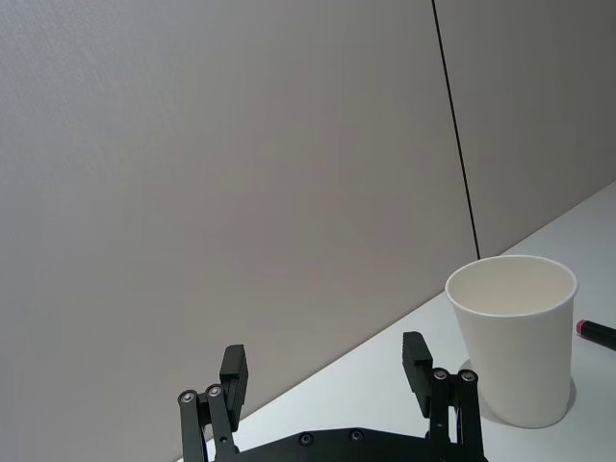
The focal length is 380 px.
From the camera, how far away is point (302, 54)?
0.369 meters

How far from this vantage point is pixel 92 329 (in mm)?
308

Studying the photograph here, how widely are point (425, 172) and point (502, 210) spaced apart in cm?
16.0

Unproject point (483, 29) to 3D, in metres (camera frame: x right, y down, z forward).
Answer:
(0.219, -0.248, 0.474)

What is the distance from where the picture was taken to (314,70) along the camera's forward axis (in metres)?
0.376

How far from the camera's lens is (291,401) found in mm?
379

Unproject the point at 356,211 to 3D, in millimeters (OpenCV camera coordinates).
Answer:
(51, -16, 419)

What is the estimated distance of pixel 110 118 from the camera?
29.8cm

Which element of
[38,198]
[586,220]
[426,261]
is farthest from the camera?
[586,220]

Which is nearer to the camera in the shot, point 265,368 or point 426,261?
point 265,368

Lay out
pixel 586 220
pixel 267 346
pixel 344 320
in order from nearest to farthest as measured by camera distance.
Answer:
pixel 267 346
pixel 344 320
pixel 586 220

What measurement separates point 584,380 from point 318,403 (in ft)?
0.762

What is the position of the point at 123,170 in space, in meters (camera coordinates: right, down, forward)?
(-0.152, -0.045, 0.307)

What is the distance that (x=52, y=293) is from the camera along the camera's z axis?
0.292m

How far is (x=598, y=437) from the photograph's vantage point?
268mm

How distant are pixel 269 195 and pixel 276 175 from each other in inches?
0.83

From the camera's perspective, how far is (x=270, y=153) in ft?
1.199

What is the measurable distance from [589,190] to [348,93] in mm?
501

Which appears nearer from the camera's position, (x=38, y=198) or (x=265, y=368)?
(x=38, y=198)

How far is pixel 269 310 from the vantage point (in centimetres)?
38.3

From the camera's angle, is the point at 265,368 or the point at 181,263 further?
the point at 265,368

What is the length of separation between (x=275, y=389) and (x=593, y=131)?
63.9 cm

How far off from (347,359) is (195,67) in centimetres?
33.0
